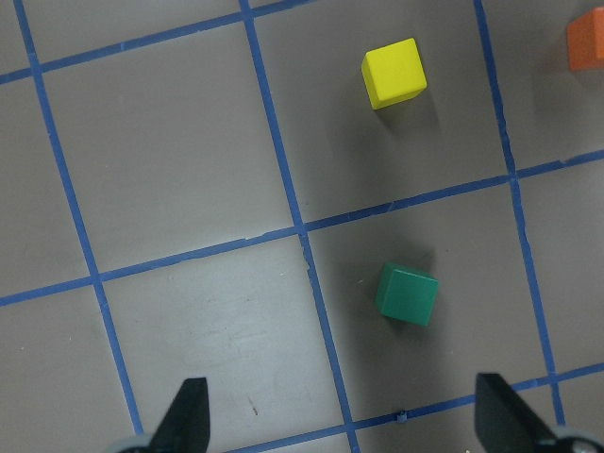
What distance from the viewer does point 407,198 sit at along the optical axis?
48.7 centimetres

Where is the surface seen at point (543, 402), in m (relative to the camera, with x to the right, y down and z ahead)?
(0.274, 0.209, 0.517)

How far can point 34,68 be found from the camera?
0.468 meters

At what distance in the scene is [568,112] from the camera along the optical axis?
473mm

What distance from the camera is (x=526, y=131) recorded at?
0.476 m

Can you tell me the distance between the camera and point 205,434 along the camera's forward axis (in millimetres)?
129

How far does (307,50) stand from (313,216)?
17.7 cm

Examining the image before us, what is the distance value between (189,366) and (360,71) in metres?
0.382

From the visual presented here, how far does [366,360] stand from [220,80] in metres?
0.353

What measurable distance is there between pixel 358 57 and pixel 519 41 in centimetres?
17.0

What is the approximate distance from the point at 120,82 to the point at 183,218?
0.159 metres

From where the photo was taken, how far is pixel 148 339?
508mm

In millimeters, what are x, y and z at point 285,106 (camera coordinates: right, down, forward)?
(-26, -128, 474)

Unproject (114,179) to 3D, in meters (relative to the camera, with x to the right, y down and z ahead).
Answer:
(-0.214, -0.050, 0.485)

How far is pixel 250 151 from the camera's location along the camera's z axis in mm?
481

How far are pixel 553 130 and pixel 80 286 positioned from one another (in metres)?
0.551

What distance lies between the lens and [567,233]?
0.491 metres

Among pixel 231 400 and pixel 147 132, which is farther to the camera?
pixel 231 400

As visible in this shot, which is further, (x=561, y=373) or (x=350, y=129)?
(x=561, y=373)

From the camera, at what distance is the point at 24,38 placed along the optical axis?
46.3 cm

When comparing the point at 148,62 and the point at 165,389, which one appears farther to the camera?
the point at 165,389
